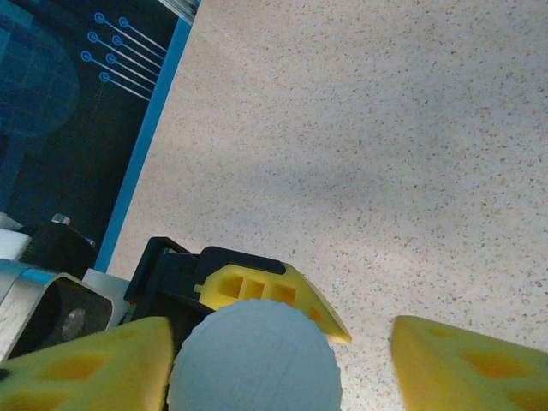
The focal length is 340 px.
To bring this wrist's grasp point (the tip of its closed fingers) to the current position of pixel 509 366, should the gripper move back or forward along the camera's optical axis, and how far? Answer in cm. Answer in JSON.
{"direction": "back", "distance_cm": 2.5}

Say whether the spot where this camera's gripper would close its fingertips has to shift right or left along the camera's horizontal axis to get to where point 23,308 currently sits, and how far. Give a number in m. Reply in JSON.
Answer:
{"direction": "left", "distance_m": 0.069}

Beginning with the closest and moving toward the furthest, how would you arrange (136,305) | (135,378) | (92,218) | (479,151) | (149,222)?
(135,378)
(136,305)
(479,151)
(149,222)
(92,218)

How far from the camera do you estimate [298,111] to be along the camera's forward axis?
428 millimetres

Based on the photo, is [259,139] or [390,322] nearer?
[390,322]

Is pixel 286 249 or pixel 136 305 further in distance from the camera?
pixel 286 249

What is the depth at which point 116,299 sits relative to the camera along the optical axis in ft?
0.508

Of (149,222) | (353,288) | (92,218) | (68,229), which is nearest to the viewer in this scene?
(68,229)

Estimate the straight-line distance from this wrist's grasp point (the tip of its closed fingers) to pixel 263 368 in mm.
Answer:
15

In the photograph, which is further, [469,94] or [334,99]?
[334,99]

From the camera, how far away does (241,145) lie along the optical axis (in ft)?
1.572

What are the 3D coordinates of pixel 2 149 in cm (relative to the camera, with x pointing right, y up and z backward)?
(-44.1, 9.6, -53.6)

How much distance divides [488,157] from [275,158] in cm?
23.7

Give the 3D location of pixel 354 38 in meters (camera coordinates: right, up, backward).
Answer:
(0.095, 0.206, -0.401)

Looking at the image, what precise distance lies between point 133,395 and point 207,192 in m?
0.441

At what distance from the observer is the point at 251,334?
0.083 m

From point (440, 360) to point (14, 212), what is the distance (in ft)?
2.274

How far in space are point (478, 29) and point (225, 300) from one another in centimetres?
34.5

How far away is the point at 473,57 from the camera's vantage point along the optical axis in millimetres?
311

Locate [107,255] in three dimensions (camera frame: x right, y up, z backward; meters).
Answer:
(-0.328, -0.091, -0.652)

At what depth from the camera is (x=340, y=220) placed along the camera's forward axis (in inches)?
14.09

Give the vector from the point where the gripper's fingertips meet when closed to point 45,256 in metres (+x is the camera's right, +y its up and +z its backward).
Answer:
(-0.076, 0.019, -0.015)

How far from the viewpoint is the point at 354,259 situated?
1.110 ft

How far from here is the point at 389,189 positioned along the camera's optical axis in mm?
333

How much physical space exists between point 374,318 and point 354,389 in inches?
2.68

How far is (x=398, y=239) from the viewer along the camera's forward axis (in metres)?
0.316

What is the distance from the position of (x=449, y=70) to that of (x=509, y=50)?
49 millimetres
